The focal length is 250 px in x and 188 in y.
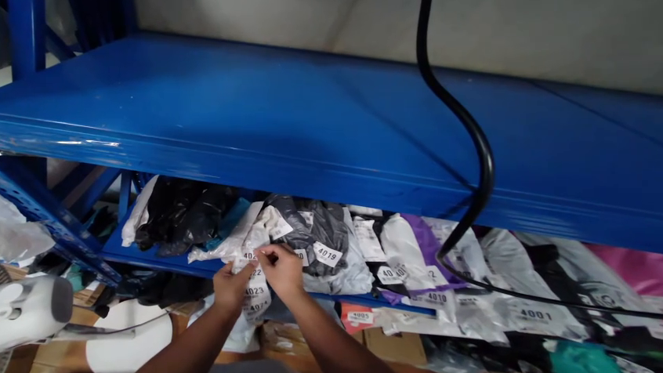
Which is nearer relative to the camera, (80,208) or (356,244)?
(80,208)

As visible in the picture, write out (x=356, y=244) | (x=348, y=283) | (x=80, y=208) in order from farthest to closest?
(x=356, y=244), (x=348, y=283), (x=80, y=208)

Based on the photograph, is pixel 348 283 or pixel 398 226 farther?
pixel 398 226

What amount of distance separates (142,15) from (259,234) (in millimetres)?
602

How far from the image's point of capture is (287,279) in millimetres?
452

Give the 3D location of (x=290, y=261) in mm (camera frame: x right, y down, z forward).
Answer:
(-73, 178, 474)

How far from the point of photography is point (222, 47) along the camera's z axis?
1.226ft

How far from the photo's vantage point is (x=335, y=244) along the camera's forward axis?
56.5 centimetres

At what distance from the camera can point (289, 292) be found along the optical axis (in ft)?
1.446

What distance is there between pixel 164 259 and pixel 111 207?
50.1 centimetres

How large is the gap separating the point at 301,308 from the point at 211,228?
0.678ft

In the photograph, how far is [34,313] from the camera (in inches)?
9.08

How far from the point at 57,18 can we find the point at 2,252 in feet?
1.770

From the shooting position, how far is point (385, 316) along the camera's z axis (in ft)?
2.879

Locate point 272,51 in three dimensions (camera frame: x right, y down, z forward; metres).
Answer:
(-0.093, -0.321, 0.418)

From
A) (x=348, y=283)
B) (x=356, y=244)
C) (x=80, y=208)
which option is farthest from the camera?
(x=356, y=244)

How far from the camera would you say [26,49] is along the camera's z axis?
5.86 inches

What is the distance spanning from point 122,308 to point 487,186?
4.896 feet

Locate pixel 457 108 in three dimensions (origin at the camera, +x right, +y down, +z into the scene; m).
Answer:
(0.085, -0.076, 0.227)

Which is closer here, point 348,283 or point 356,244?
point 348,283

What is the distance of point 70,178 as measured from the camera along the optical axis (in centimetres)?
35.7

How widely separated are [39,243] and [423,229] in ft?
2.740

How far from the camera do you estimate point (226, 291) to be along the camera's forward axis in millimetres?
417
